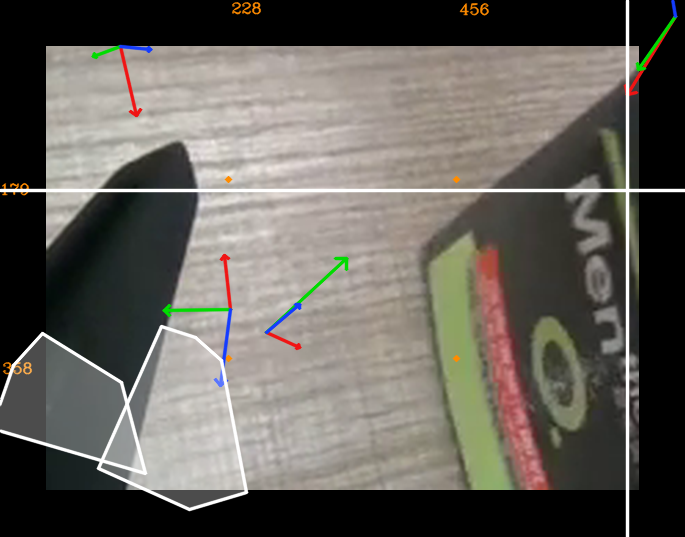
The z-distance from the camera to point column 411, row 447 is 0.180 m.
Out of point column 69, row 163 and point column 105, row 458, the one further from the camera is point column 69, row 163.
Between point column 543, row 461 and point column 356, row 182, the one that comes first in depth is point column 543, row 461.
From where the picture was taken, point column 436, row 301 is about 0.174 m away.
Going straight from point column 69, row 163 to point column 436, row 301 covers 0.074 m.
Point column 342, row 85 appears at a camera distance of 0.191 m.
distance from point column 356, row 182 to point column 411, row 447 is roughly 0.055 m
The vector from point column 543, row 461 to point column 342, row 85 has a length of 0.092 m.
